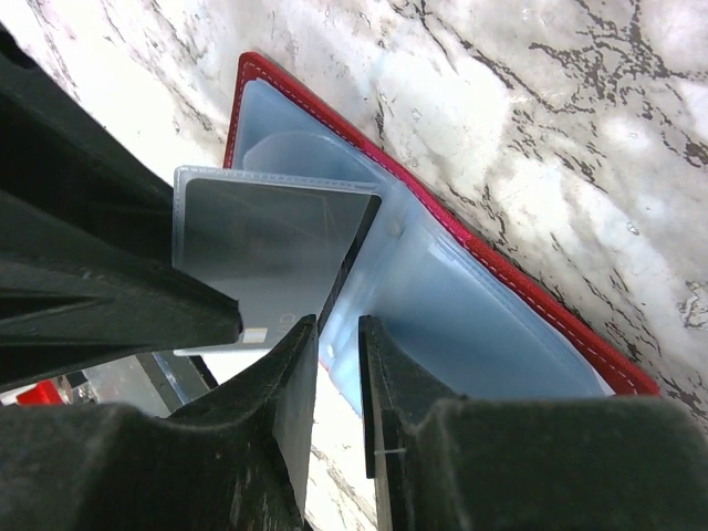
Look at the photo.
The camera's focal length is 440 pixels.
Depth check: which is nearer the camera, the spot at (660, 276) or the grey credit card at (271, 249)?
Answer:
It looks like the spot at (660, 276) is nearer.
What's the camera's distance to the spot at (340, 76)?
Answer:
130 millimetres or so.
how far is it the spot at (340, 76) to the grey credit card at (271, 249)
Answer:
Around 56 millimetres.
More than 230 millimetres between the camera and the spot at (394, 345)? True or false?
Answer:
false
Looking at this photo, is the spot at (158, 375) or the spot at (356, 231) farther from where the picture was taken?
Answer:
The spot at (158, 375), by depth.
